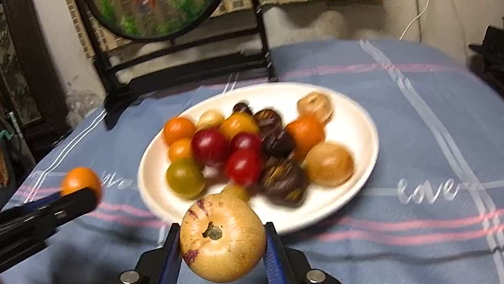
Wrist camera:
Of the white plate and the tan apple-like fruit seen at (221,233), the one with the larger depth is the white plate.
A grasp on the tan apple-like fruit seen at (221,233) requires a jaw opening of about 3.9 cm.
